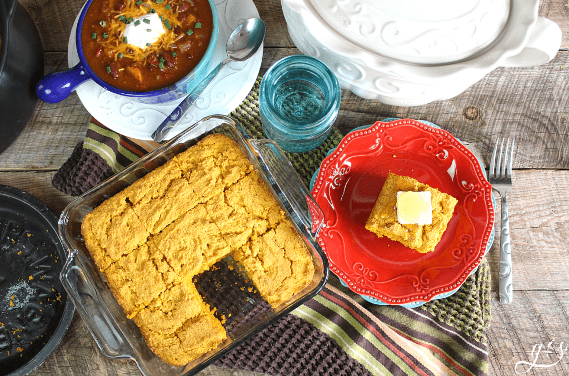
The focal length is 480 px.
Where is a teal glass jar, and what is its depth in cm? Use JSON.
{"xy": [299, 101], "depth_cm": 56.6}
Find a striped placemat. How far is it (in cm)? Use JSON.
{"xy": [335, 309], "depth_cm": 56.4}
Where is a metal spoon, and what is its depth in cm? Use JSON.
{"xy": [235, 52], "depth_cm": 51.5}
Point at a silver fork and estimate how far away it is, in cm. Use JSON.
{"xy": [502, 188], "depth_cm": 56.5}
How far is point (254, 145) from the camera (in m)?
0.507
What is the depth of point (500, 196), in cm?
58.1
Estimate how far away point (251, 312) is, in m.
0.537
